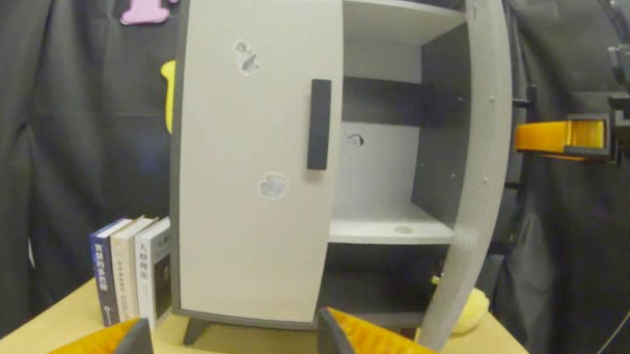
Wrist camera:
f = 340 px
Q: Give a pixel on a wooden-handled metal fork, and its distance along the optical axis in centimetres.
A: Not in the image
Q: is there a cabinet here
True or false?
A: True
